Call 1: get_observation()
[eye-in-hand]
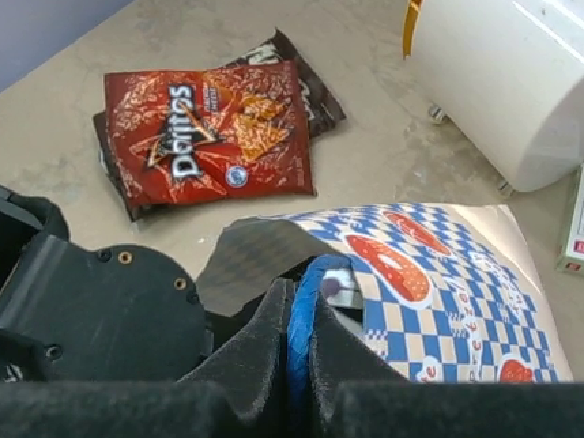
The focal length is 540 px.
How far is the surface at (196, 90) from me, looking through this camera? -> 64.9 cm
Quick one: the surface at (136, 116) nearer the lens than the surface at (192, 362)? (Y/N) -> N
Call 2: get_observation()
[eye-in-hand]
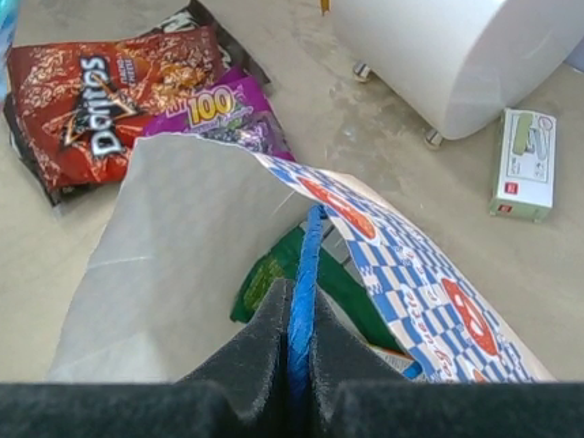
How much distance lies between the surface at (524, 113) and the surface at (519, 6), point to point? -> 17.9 cm
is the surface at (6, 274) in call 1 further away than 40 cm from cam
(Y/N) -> N
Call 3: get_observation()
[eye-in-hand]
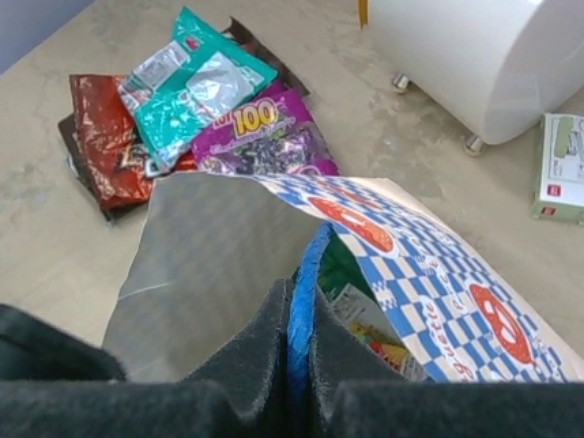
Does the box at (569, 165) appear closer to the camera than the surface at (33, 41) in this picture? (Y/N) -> Y
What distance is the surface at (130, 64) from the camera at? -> 75.6 cm
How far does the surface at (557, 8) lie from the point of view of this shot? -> 42.4 cm
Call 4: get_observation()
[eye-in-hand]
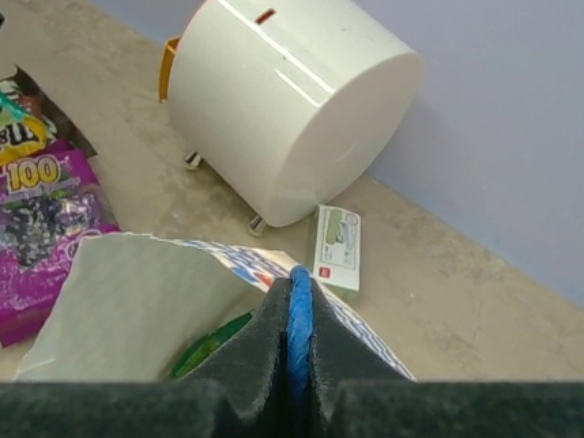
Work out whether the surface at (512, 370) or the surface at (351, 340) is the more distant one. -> the surface at (512, 370)
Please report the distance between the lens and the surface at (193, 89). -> 54.3 cm
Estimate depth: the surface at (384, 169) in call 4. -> 76.1 cm
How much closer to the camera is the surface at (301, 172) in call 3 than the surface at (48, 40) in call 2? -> 18.6 cm
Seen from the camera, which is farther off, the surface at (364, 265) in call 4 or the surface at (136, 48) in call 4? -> the surface at (136, 48) in call 4
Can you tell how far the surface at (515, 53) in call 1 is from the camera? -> 43.1 cm
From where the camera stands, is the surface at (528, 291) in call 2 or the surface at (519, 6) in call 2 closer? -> the surface at (519, 6) in call 2
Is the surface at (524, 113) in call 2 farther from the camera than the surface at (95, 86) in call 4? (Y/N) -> N
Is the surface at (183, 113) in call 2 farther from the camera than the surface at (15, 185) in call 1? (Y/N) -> N
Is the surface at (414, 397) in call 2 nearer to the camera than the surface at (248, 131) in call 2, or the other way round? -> the surface at (414, 397) in call 2
